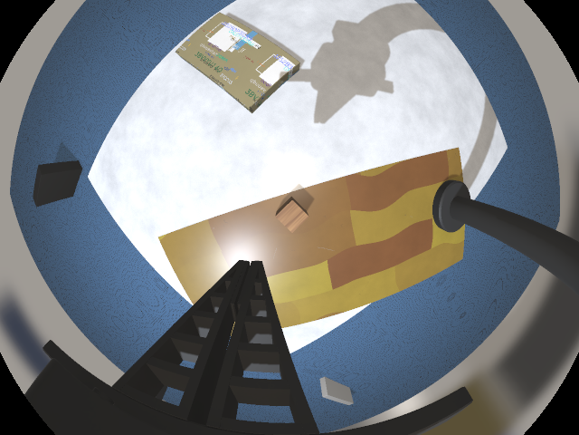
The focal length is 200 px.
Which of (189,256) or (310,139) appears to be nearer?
(310,139)

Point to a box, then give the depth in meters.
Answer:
(238, 60), 0.192 meters

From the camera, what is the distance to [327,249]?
28.4 centimetres

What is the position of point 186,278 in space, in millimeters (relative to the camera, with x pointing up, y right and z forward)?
(-104, -174, 295)

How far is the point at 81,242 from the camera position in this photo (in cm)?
128.7

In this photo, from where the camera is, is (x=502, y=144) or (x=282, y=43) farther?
(x=502, y=144)

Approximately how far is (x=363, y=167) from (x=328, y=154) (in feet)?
0.170

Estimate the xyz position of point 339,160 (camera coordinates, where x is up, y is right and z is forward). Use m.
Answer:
(0.076, 0.067, 0.253)

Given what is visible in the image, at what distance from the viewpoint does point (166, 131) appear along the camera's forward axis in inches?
9.30

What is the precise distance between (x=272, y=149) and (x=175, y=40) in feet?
5.376

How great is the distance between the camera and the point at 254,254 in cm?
28.4

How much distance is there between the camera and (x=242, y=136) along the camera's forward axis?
0.243m

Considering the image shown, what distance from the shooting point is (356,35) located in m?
0.201

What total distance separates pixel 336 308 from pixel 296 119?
0.999 ft

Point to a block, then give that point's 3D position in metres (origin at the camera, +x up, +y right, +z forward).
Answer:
[291,215], at (0.003, 0.003, 0.240)

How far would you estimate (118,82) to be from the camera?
0.939m

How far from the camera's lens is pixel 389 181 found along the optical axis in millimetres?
260

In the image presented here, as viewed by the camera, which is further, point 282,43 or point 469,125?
point 469,125

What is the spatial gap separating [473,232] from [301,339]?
6.534 ft
